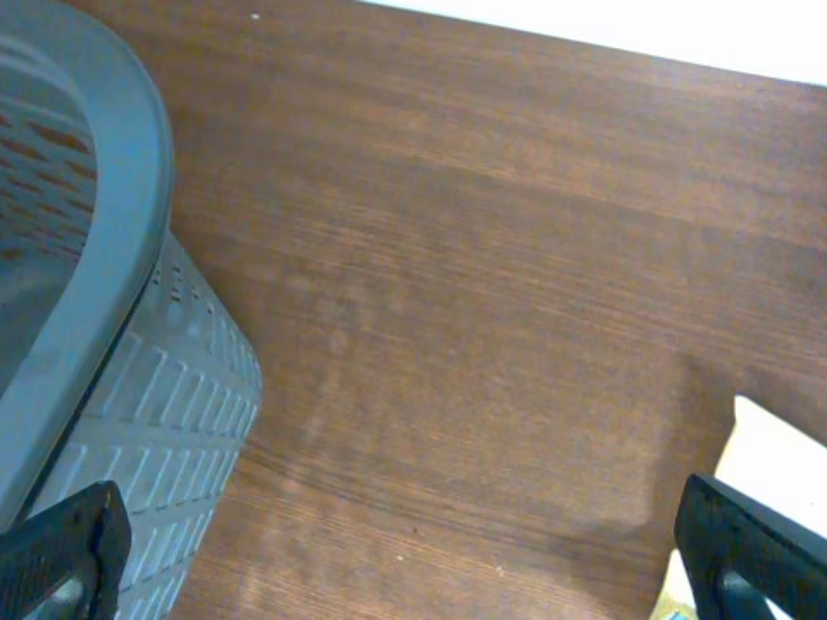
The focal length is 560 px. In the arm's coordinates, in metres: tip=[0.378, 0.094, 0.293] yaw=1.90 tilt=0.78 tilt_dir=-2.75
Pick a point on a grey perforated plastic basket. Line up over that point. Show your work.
Grey perforated plastic basket: at (19, 259)
Going straight down, the gripper lands at: (431, 500)
Error right in the picture ≈ -0.301 m
Error up in the picture ≈ 0.163 m
Picture right, in the arm's axes = (cos(yaw), sin(yaw)) = (cos(1.90), sin(1.90)) = (-0.323, 0.946)
Picture up, in the arm's axes = (-sin(yaw), cos(yaw)) = (-0.946, -0.323)
Move = error right × picture right + error up × picture up = -0.301 × (-0.323, 0.946) + 0.163 × (-0.946, -0.323) = (-0.057, -0.337) m
Goal = tip + move = (0.378, 0.094) + (-0.057, -0.337) = (0.321, -0.243) m
Distance to move = √((-0.057)² + (-0.337)²) = 0.342 m
Lined up before moving (within 0.02 m)? 0.342 ≥ 0.02, so no
